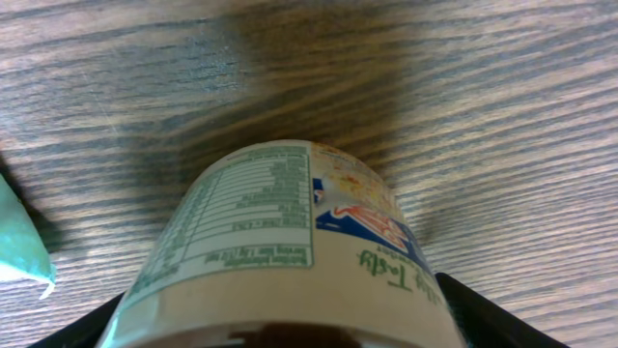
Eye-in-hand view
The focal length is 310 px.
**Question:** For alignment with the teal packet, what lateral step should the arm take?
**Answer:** Roughly 7.8 centimeters left for the teal packet.

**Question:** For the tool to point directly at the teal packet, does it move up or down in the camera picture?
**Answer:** Needs to go up.

